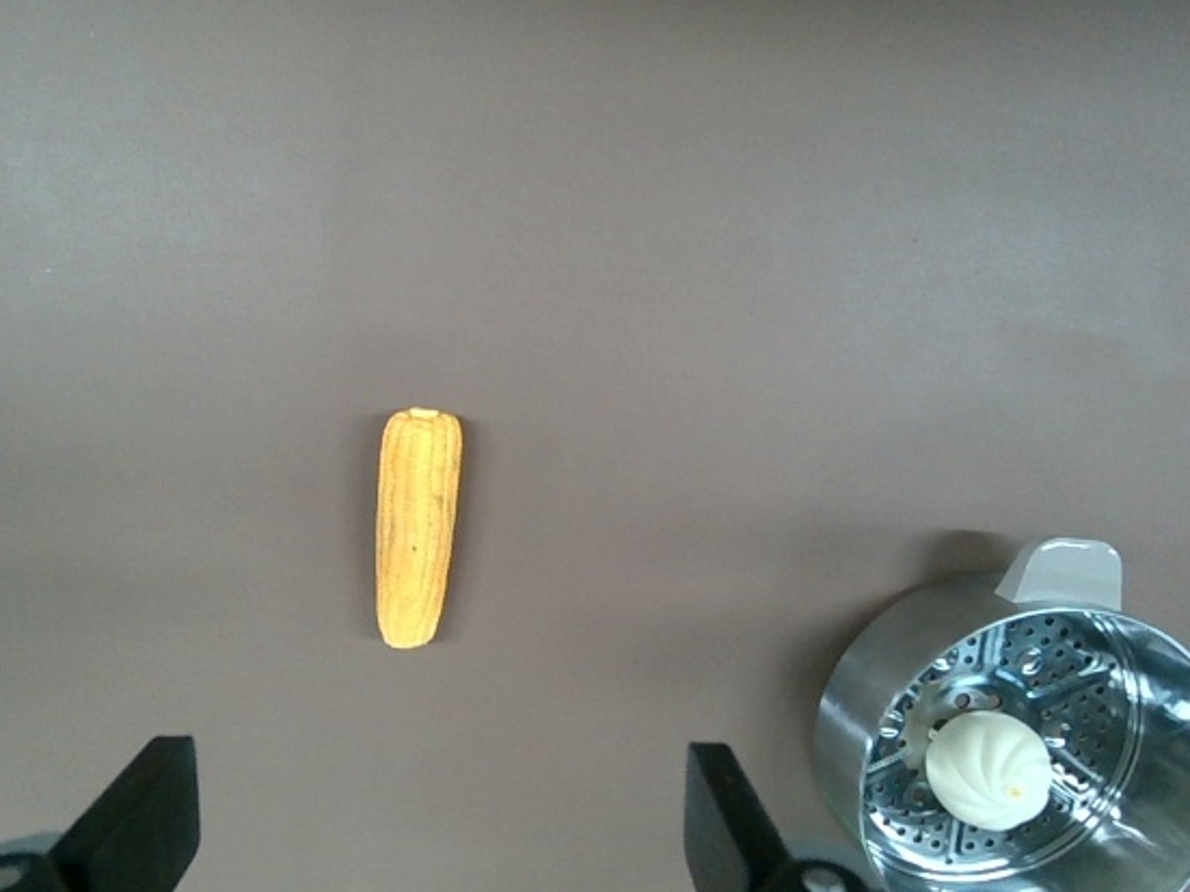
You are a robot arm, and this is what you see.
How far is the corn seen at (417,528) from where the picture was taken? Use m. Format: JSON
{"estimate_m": 0.522}
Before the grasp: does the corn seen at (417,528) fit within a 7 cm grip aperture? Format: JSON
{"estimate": true}
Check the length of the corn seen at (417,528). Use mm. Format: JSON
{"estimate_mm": 157}
